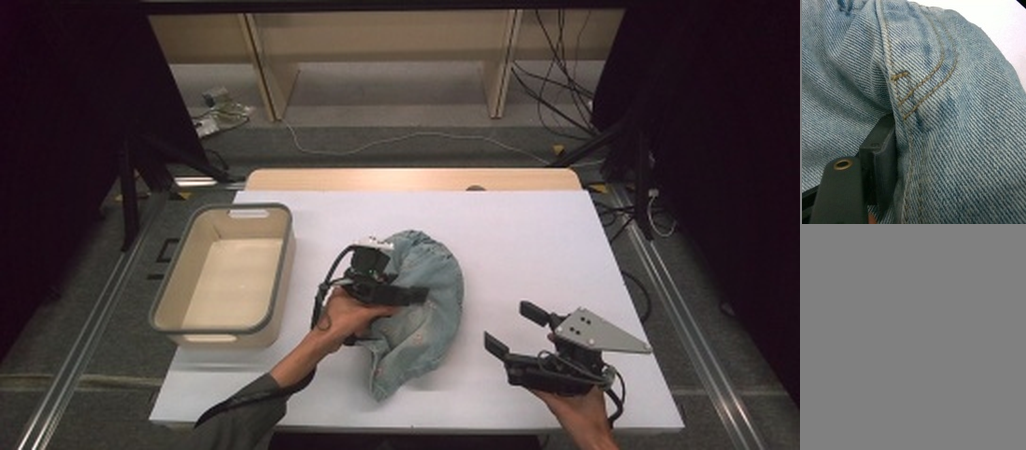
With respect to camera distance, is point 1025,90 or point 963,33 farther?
point 1025,90

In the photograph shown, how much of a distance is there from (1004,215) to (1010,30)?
1.102 feet

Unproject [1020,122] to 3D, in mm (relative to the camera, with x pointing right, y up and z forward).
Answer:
(39, -4, 69)

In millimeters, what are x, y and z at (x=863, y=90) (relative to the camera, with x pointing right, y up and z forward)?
(-22, 10, 93)

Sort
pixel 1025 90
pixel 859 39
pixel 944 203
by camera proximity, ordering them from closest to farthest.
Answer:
pixel 944 203, pixel 859 39, pixel 1025 90

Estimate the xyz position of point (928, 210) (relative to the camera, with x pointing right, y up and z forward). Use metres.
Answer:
(0.005, -0.033, 0.068)

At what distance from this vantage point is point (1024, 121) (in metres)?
0.07

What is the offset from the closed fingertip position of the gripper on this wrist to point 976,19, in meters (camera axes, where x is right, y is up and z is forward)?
(0.076, 0.153, 0.197)

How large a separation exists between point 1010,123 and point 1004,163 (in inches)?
0.58

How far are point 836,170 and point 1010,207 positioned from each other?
5.9 cm

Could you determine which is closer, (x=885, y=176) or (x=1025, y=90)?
(x=885, y=176)

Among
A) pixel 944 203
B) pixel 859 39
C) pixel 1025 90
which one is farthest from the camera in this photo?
pixel 1025 90

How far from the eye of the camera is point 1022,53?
0.975 ft

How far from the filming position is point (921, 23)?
0.09 metres

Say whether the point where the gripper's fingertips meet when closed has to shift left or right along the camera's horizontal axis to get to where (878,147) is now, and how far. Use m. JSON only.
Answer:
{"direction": "left", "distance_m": 0.036}

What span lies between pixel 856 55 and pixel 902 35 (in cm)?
2.2

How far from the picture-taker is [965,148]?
0.227 feet

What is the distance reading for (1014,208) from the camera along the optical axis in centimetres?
6.2

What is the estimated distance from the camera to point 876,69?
85 millimetres

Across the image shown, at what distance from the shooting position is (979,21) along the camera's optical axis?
306 mm

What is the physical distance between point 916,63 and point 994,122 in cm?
3.7

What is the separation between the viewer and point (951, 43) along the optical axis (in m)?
0.09

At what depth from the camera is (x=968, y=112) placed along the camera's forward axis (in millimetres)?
74

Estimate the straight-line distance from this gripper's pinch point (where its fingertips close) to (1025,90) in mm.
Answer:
197

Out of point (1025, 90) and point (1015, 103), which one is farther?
point (1025, 90)

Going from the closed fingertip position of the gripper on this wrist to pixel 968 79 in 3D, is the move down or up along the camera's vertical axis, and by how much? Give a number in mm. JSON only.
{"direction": "up", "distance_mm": 19}
